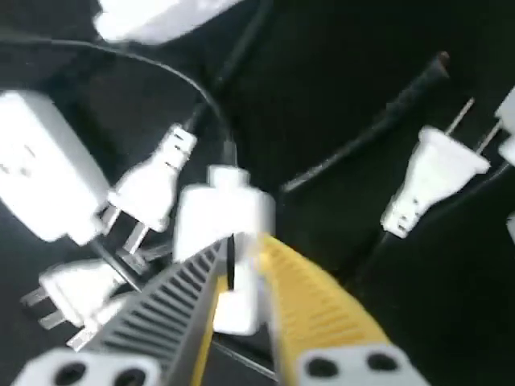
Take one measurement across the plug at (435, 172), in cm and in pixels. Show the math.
Physical span ~ 2.0 cm
Opposite edges: (415, 148), (453, 194)
Apparent span = sqrt((453 - 415)**2 + (194 - 148)**2) = 60 px
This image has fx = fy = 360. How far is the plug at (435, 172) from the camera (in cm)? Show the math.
Depth = focal length * physical span / apparent span = 360 * 2.0 / 60 = 12.0 cm
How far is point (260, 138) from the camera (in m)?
0.136
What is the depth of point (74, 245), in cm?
15.2
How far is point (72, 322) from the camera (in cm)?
14.6
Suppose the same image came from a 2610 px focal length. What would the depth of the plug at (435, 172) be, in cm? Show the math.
Depth = focal length * physical span / apparent span = 2610 * 2.0 / 60 = 87.0 cm
